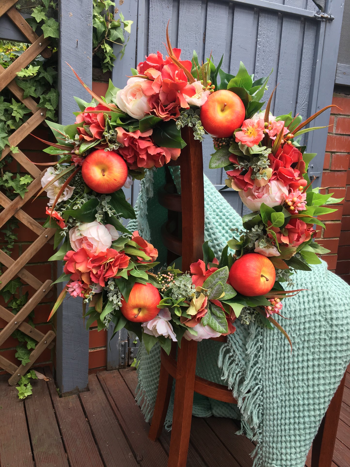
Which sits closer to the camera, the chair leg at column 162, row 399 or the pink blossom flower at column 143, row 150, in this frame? pink blossom flower
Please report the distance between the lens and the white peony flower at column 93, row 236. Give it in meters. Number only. 0.753
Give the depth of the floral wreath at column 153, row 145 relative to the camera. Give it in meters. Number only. 0.752
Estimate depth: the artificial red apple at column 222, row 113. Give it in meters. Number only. 0.745
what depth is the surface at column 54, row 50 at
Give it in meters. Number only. 1.183
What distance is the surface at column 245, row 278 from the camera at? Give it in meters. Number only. 0.791
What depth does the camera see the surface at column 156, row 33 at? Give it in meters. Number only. 1.267
